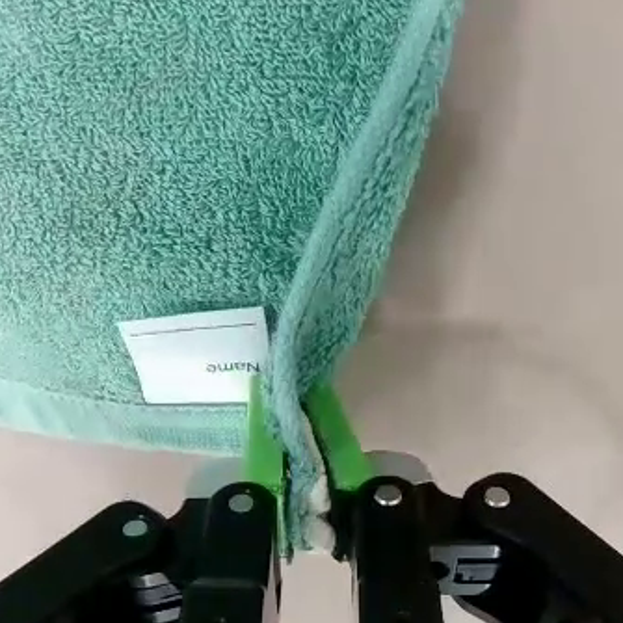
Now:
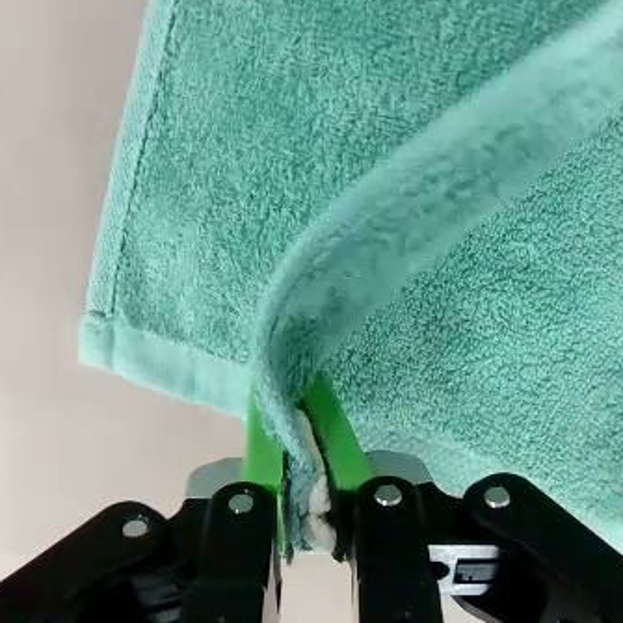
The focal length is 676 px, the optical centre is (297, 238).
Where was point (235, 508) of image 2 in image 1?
on the gripper
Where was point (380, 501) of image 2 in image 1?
on the gripper
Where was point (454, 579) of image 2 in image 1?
on the gripper
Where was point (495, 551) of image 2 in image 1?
on the gripper
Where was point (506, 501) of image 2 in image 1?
on the gripper
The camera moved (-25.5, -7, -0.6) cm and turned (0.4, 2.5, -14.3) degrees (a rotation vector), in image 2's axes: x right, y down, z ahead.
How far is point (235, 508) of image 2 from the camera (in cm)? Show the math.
Match in image 1: it moves with the camera, so can't triangulate
Estimated depth ≈ 10.2 cm
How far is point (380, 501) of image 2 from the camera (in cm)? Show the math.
Match in image 1: it moves with the camera, so can't triangulate
Estimated depth ≈ 10.4 cm
